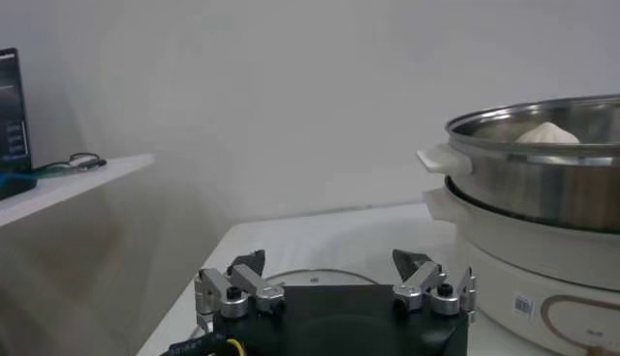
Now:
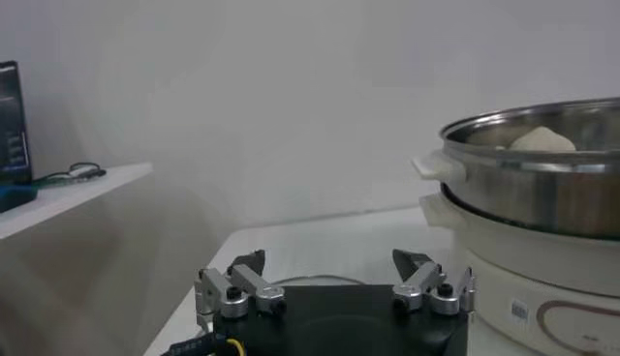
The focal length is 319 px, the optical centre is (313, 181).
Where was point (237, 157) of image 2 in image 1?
[239, 150]
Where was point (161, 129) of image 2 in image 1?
[162, 120]
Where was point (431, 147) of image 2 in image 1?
[437, 141]
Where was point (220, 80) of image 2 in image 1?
[222, 72]
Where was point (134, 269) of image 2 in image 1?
[133, 261]
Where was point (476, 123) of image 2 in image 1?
[482, 118]
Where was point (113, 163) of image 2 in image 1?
[113, 154]
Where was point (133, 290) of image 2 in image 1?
[132, 282]
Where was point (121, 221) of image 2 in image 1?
[121, 212]
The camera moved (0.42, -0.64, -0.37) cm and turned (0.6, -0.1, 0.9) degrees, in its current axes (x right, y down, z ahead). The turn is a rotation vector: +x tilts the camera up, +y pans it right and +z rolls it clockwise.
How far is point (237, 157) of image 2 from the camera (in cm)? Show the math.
Match in image 1: (239, 150)
Lens distortion: small
Corrected for the turn = (239, 150) rotated by (-0.6, 0.1, -0.9) degrees = (239, 155)
Shift in x = 239 - 237 = 2 px, too small to triangulate
Depth ≈ 73.3 cm
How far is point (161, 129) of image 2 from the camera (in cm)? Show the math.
Match in image 1: (162, 120)
Lens distortion: small
Corrected for the turn = (162, 120) rotated by (-0.6, 0.1, -0.9) degrees = (162, 126)
Shift in y = 126 - 129 = -3 px, too small to triangulate
Depth ≈ 72.7 cm
